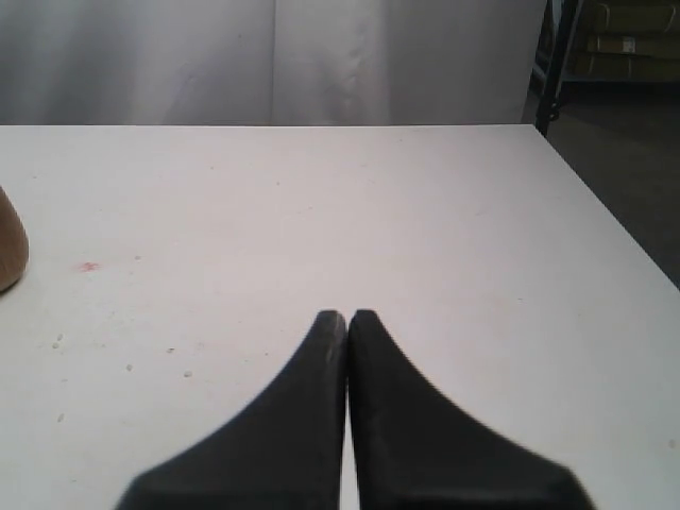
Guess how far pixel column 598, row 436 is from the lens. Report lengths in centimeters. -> Approximately 30.9 centimeters.
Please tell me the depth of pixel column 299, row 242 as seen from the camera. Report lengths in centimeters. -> Approximately 46.3 centimeters.
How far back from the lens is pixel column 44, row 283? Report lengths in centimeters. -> Approximately 40.7 centimeters.
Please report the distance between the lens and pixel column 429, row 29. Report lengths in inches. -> Approximately 31.8 inches.
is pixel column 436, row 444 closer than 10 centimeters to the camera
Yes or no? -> Yes.
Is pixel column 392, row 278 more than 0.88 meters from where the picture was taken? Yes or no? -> No.
